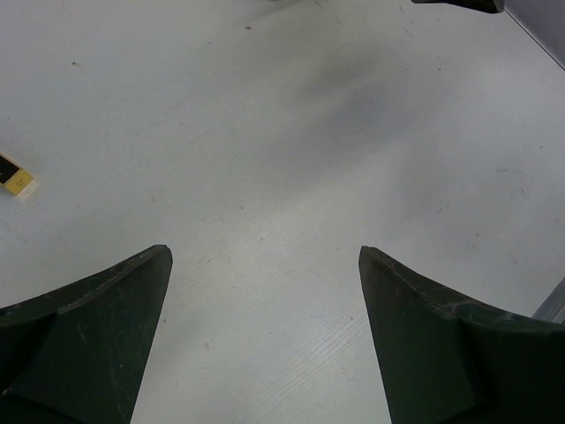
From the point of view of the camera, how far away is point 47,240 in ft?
1.041

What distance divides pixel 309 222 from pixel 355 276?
0.074 m

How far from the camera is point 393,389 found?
10.8 cm

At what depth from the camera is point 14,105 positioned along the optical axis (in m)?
0.349

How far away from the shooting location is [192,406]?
30.0cm

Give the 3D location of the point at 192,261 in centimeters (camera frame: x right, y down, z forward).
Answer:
(-8.1, 4.5, 33.7)

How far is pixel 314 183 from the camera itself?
1.272 feet

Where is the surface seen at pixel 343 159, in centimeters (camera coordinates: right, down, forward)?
(7.9, -6.5, 40.4)

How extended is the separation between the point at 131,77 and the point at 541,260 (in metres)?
0.526

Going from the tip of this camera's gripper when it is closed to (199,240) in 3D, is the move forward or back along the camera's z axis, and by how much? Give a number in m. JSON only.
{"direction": "forward", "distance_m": 0.195}

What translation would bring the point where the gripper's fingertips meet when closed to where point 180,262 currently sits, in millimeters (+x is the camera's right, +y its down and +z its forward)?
(-87, 29, 185)

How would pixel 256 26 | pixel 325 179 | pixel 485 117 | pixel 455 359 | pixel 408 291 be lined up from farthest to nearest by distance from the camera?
pixel 485 117
pixel 256 26
pixel 325 179
pixel 408 291
pixel 455 359

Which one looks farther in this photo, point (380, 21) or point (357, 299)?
point (380, 21)

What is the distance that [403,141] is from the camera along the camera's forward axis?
1.404ft

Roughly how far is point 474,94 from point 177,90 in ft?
1.301

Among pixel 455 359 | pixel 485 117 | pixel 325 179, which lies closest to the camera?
pixel 455 359

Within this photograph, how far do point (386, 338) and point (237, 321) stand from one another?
0.234 metres

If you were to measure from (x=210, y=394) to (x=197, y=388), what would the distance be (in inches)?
0.51

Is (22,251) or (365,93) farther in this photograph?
(365,93)

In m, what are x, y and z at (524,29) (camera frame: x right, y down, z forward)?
(0.391, -0.291, 0.538)

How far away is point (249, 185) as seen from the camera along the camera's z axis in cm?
37.2

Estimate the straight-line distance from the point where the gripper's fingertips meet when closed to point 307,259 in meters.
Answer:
0.216

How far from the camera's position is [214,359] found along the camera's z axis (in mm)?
315

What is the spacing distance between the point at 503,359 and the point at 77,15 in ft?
1.634

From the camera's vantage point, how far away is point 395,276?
0.105m

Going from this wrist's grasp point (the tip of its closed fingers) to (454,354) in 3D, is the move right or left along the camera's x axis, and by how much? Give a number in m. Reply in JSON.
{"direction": "right", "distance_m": 0.042}
